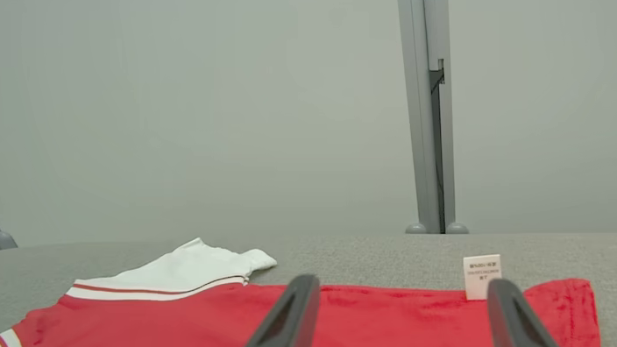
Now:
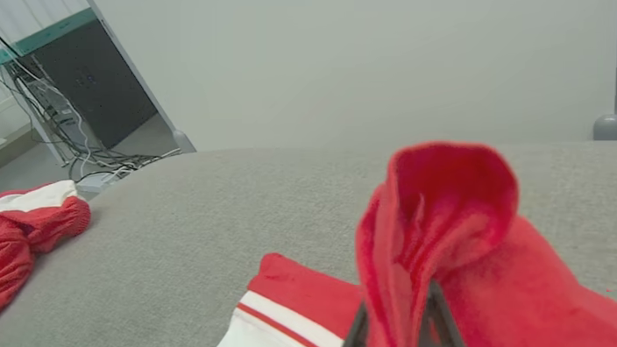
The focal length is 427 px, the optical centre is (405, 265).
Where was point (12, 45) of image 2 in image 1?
out of view
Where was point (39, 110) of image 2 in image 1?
out of view
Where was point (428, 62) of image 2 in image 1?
[272, 178]
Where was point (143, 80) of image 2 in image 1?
out of view
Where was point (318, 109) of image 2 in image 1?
[167, 213]
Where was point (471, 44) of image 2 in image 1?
[307, 166]
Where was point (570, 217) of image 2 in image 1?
[360, 276]
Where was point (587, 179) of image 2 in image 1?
[376, 254]
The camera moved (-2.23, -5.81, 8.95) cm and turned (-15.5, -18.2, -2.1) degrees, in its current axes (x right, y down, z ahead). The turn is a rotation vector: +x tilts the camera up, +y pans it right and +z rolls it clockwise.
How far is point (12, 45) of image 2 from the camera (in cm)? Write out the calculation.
Match in image 1: out of view, so can't triangulate
Depth by eye ≈ 148.7 cm
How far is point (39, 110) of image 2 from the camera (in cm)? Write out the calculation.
Match in image 1: out of view, so can't triangulate
Depth by eye ≈ 180.9 cm
